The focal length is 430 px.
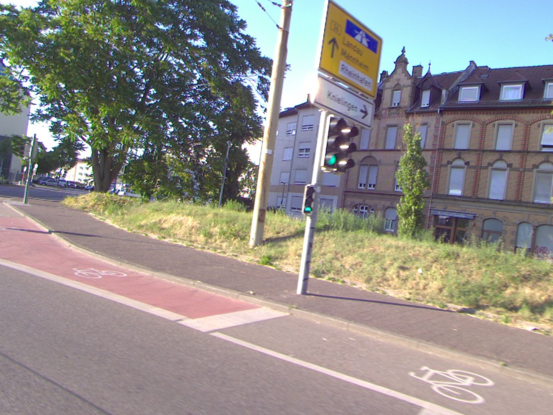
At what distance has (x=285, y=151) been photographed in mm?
51119

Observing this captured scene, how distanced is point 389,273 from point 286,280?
225cm

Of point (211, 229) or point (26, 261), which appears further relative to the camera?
point (211, 229)

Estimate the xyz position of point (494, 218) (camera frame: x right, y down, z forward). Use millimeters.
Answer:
(15771, 715, 29848)

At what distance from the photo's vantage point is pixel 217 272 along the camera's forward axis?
8.82m

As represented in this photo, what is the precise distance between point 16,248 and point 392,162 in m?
31.1

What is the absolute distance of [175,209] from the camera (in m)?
16.8

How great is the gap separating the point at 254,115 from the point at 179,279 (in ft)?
78.1

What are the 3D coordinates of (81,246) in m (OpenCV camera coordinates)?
(-4.29, 0.85, 10.30)

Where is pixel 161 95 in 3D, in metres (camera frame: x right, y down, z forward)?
(-6.67, -6.36, 26.96)

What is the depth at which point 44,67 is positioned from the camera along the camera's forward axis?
2586 cm

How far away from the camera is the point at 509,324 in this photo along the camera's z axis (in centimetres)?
667

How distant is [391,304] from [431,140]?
29160 mm

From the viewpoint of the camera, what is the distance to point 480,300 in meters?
7.57

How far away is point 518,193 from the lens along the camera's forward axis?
28932mm

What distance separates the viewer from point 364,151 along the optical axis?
38.9 m

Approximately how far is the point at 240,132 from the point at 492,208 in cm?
1873

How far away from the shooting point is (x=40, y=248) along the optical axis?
32.6 ft

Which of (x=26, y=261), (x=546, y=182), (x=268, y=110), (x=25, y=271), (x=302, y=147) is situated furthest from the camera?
(x=302, y=147)

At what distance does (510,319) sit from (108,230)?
38.8ft

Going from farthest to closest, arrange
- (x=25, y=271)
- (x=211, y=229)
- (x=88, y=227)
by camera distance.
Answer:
(x=88, y=227) > (x=211, y=229) > (x=25, y=271)

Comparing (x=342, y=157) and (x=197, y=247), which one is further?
(x=197, y=247)
